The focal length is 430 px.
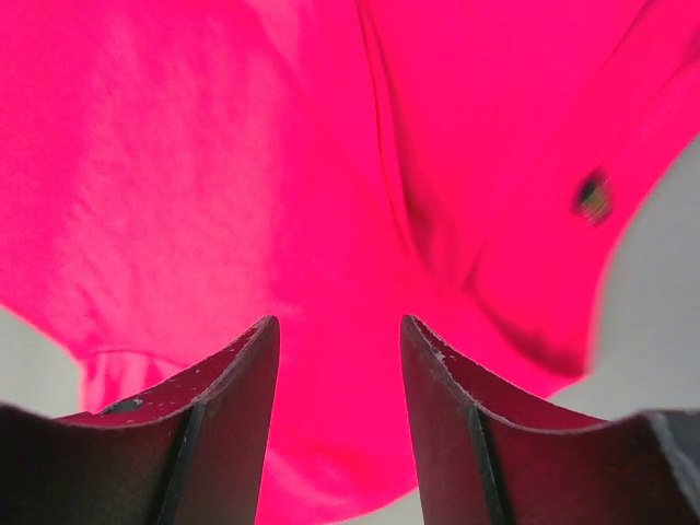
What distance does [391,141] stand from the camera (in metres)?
0.210

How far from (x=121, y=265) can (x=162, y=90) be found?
0.353 ft

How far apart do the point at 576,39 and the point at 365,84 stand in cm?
9.5

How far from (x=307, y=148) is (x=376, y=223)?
53 millimetres

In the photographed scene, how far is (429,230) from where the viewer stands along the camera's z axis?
0.701ft

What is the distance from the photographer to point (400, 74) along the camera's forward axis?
204mm

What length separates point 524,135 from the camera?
0.196 metres

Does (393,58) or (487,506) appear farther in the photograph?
(393,58)

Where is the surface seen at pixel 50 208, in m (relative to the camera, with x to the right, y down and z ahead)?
(-0.191, -0.037, 0.270)

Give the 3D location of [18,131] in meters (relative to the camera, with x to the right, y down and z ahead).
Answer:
(-0.209, -0.085, 0.267)

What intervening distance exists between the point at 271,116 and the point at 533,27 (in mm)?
131

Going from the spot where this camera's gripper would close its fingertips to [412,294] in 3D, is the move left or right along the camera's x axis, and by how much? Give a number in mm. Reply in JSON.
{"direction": "right", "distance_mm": 36}

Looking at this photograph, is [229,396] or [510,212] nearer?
[229,396]

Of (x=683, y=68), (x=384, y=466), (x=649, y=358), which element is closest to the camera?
(x=683, y=68)

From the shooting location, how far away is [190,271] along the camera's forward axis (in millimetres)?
253

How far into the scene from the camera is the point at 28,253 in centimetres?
28.1

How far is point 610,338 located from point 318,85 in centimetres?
19.0

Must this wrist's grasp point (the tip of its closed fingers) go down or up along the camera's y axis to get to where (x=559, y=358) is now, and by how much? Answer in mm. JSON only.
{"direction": "down", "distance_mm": 25}

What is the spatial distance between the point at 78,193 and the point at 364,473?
0.243 metres

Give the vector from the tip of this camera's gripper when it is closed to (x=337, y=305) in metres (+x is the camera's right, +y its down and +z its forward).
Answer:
(-0.003, 0.001, 0.086)

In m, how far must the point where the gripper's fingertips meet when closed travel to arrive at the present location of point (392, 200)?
0.089

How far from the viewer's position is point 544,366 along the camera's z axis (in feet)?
0.697

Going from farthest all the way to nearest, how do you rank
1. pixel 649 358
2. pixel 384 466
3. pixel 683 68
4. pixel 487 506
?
1. pixel 384 466
2. pixel 649 358
3. pixel 683 68
4. pixel 487 506

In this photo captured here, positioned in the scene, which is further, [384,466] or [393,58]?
[384,466]

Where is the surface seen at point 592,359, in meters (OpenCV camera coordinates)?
(0.119, 0.046, 0.209)

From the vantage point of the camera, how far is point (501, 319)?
0.213m

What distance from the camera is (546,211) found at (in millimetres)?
199
